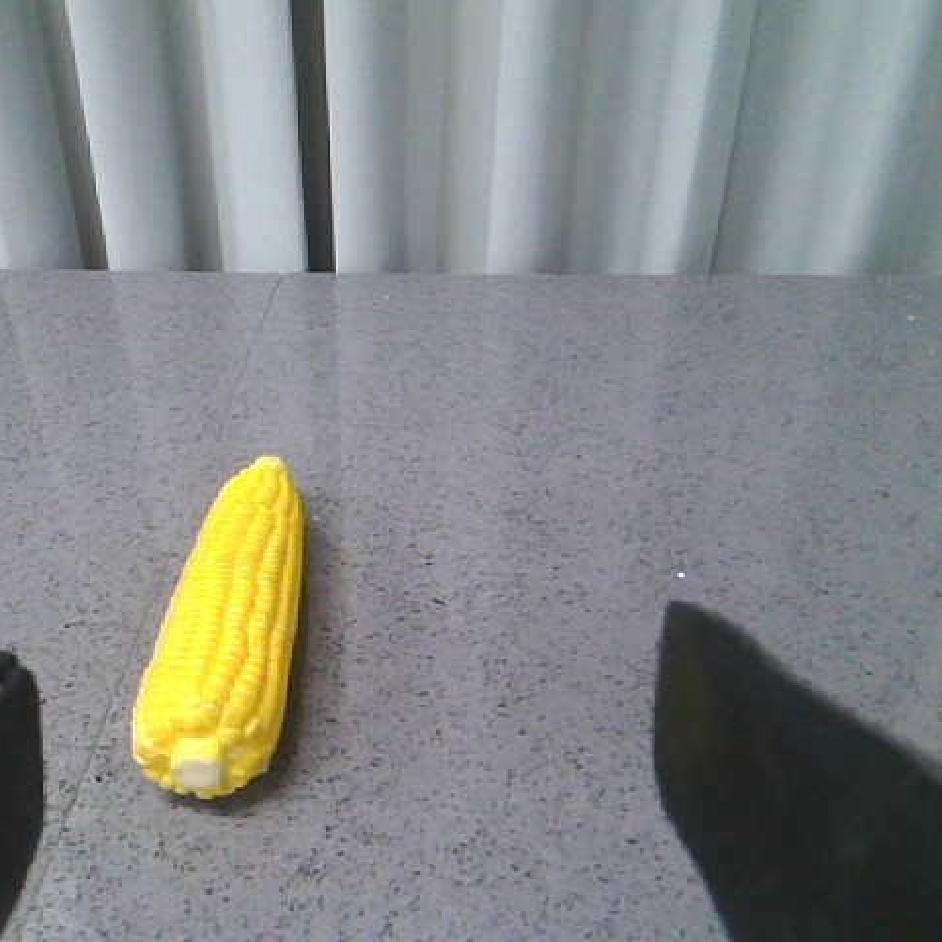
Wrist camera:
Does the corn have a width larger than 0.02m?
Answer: yes
